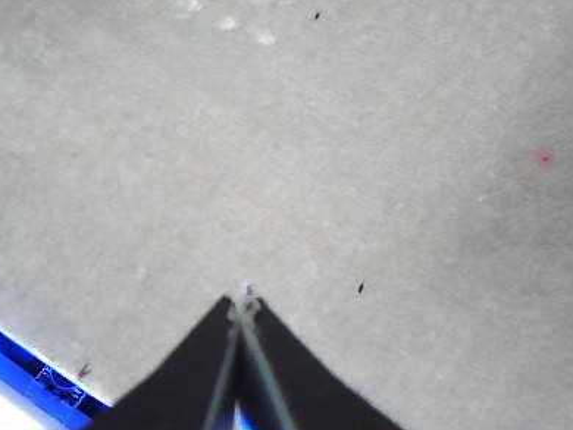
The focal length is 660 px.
Along the viewing direction, how far away is pixel <243, 215>, in cm? Number only.
Answer: 39
Distance of pixel <274, 251> from the lens, in cm? Number only.
Answer: 39
Depth estimate for pixel <569, 156>, please. (Unit: cm) Number only.
Answer: 40
Camera-to-pixel <343, 304> range, in cm? Number only.
Answer: 39
Depth reading at pixel <328, 138>, in cm? Number only.
Answer: 40
Can you measure pixel <249, 121> to pixel <343, 304>, in cm? Number only.
Answer: 12
what is distance of pixel <326, 314> to the camera
(Unit: cm) Number only.
Answer: 38
Let me know the depth of pixel <249, 121>. (Unit: cm) Number only.
Answer: 39
